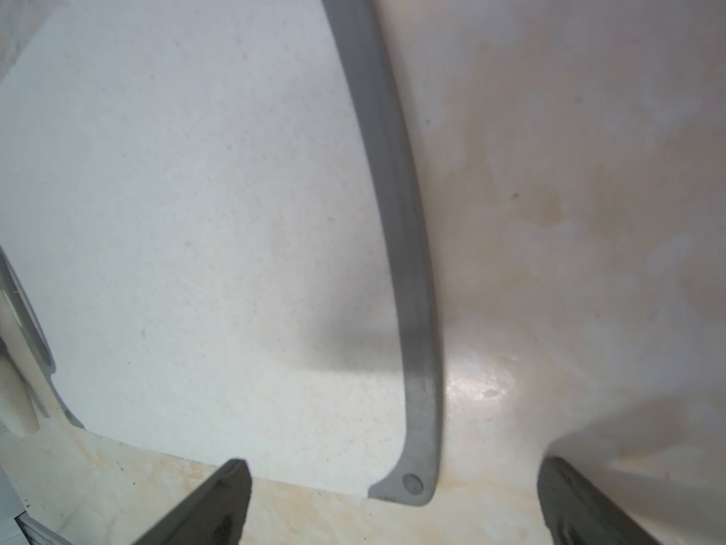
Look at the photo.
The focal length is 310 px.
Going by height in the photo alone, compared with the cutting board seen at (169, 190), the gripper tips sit lower.
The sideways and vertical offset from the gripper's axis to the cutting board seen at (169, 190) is 9.3cm to the left and 6.4cm up.
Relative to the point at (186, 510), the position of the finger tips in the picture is higher.
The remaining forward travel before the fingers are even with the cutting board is 6.4cm.
